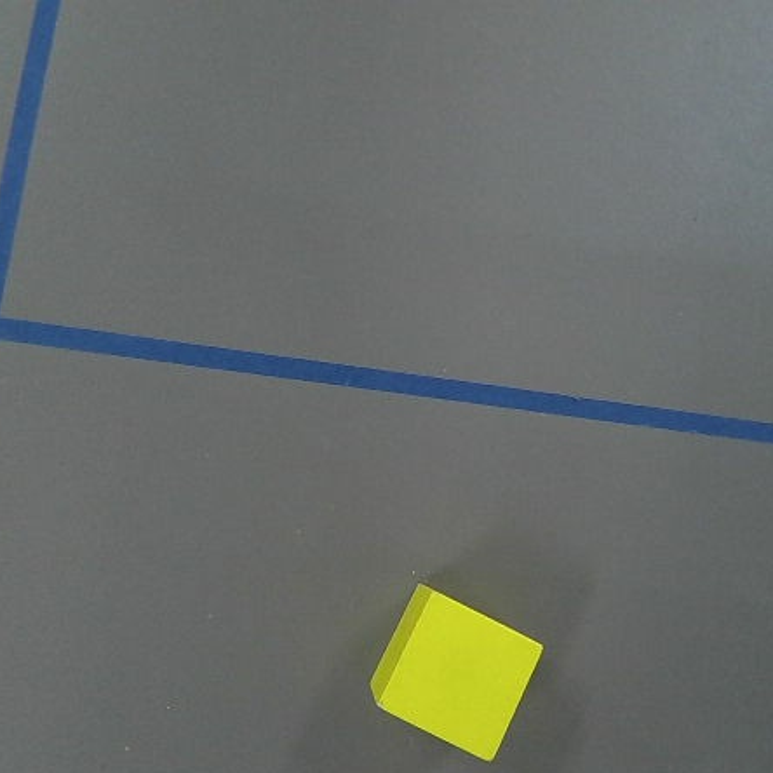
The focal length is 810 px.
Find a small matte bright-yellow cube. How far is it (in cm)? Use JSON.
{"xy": [455, 669], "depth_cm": 31.9}
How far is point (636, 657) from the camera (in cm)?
38.0
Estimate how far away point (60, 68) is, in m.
0.373
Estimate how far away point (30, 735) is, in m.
0.338
